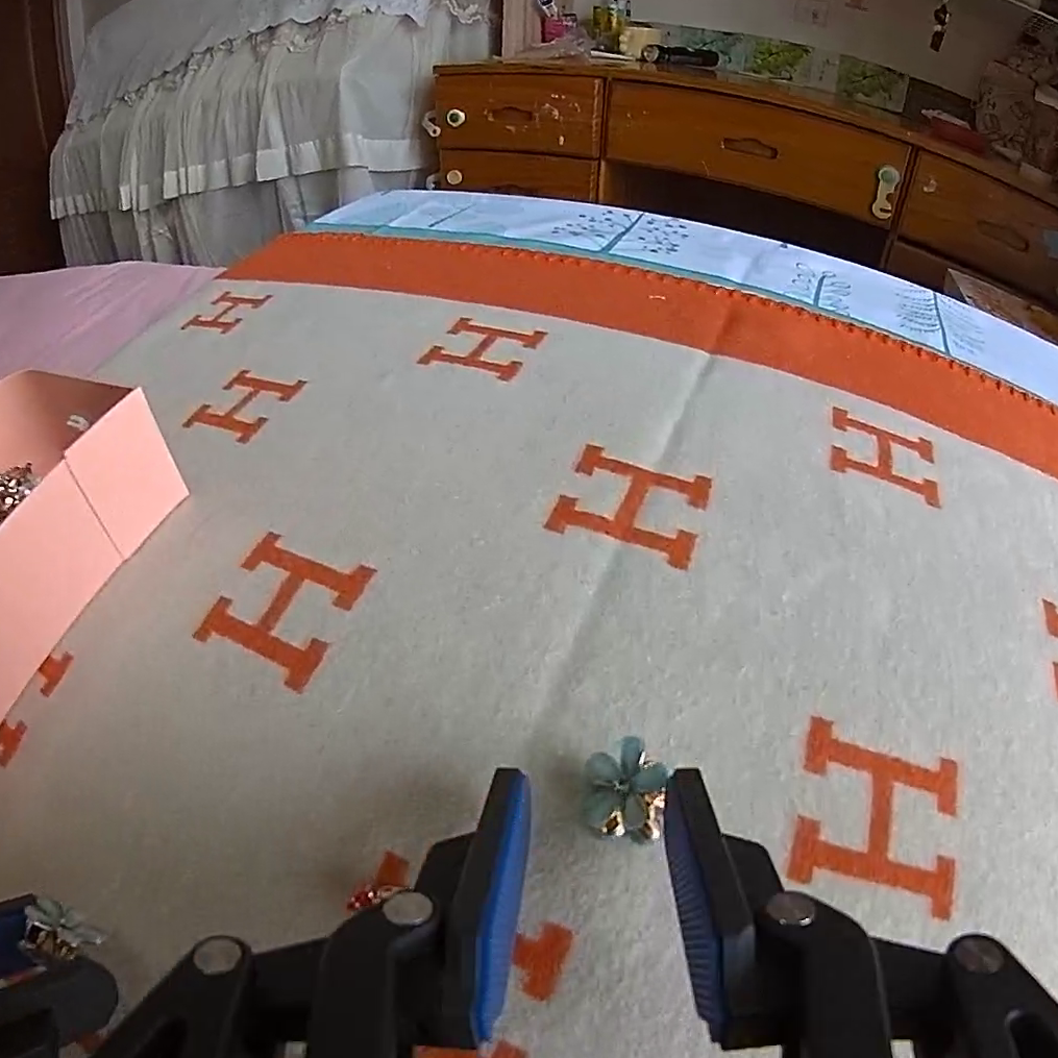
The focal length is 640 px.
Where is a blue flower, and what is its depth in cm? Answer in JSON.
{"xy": [619, 789], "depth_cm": 13.9}
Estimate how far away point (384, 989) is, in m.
0.063
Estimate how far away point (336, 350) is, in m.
0.256
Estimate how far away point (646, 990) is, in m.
0.118
